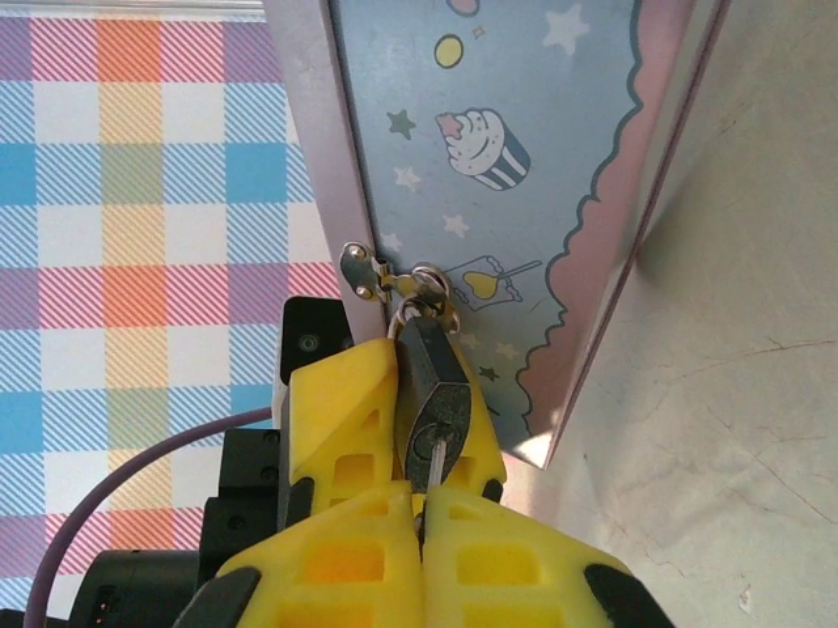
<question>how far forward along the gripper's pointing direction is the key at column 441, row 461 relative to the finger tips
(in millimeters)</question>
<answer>17 millimeters</answer>
